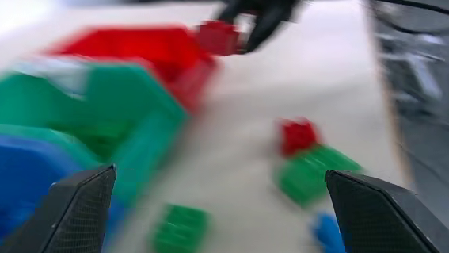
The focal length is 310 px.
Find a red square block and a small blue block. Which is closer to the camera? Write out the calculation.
Red square block: at (298, 135), depth ≈ 28.5 cm
Small blue block: at (327, 232), depth ≈ 20.2 cm
Comparison: 20.2 < 28.5
Closer: small blue block
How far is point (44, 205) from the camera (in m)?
0.069
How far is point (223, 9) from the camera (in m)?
0.321
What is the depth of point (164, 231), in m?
0.207
